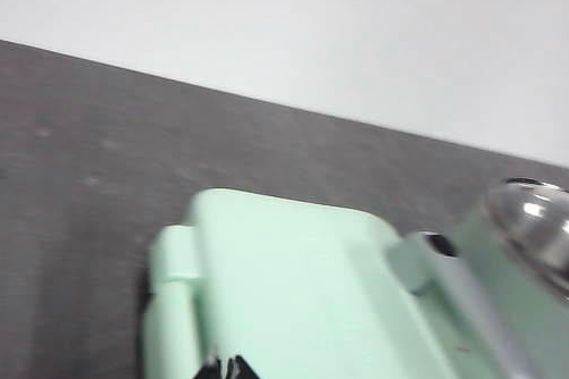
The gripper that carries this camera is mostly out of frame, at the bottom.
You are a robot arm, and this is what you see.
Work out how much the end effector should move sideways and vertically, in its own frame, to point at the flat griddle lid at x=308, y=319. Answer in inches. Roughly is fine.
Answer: 2 right, then 3 down
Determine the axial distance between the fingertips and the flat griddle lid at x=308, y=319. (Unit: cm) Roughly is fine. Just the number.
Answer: 16
